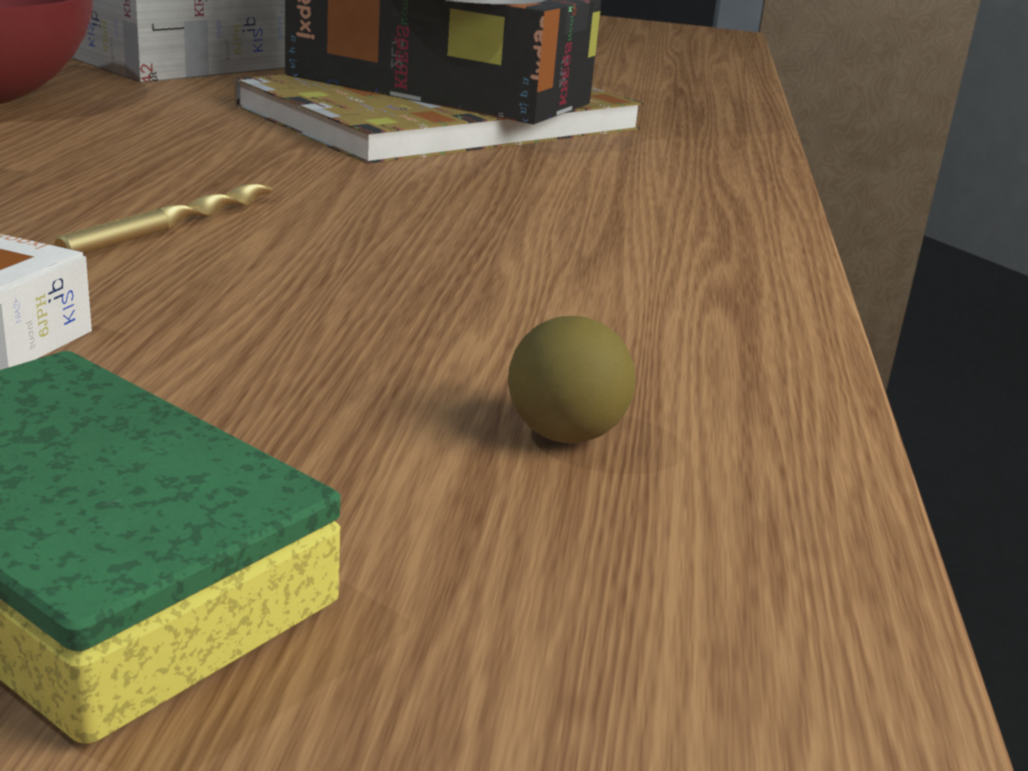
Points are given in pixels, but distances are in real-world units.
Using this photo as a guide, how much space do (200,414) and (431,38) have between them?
32.1 cm

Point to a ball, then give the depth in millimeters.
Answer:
(571, 379), 282 millimeters

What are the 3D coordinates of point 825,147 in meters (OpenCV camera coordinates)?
(0.400, -0.305, 1.512)

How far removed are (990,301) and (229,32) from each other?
2868mm

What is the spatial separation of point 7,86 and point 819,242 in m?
0.374

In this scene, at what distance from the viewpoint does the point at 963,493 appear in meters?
2.168

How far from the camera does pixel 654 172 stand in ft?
1.811

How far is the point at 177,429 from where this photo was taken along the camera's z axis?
0.238 meters

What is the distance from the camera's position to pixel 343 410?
1.007ft

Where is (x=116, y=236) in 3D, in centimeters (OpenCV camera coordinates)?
(-13.5, -5.1, 40.0)

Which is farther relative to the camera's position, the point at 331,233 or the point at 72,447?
the point at 331,233

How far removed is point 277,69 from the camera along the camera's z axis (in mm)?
695

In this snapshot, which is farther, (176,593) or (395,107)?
(395,107)

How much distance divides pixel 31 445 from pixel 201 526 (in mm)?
46

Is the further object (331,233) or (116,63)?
(116,63)

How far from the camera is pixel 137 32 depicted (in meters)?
0.622

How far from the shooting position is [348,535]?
0.834 ft

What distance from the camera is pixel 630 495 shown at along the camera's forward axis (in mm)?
280
